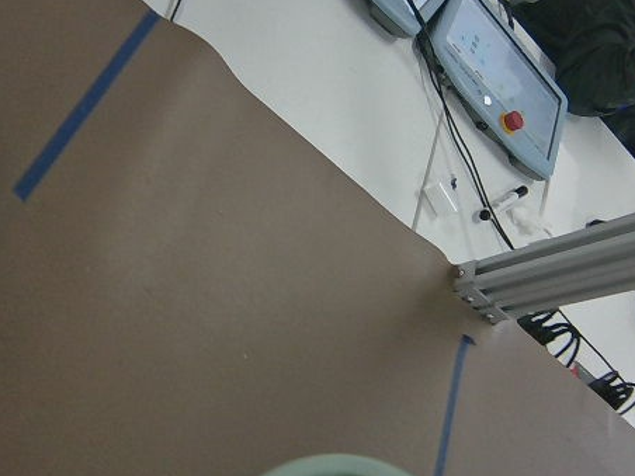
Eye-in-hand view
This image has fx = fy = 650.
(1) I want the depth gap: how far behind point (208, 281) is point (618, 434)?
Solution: 32.4cm
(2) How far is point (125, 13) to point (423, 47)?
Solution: 55.4cm
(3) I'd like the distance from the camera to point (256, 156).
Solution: 51.3cm
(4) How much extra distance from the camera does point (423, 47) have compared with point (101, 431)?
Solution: 55.6cm
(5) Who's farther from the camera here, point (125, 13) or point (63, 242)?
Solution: Point (125, 13)
